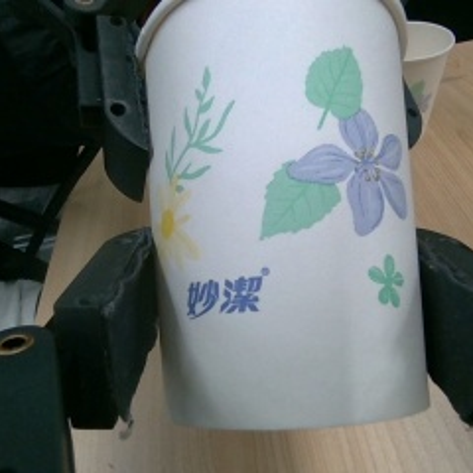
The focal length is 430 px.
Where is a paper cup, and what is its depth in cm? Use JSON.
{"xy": [280, 184], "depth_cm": 7.4}
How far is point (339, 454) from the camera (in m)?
0.20
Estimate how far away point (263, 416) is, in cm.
7.0
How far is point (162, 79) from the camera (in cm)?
8.6
